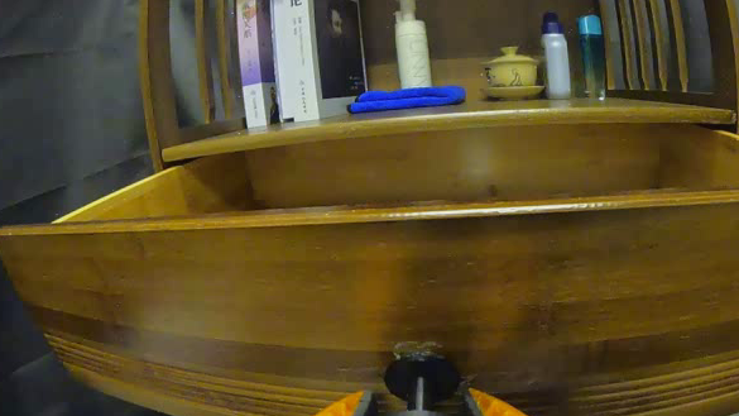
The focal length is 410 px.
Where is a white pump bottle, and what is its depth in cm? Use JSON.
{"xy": [412, 42], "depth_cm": 50.5}
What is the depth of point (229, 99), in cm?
46.0
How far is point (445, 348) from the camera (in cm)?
15.0
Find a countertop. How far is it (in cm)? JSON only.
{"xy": [596, 113], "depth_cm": 28.9}
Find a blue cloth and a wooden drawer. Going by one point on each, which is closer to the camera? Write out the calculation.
Blue cloth: at (407, 99), depth ~ 49.1 cm
Wooden drawer: at (457, 300), depth ~ 14.2 cm
Depths: 14.2 < 49.1
Closer to the camera: wooden drawer
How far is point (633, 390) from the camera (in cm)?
15.3
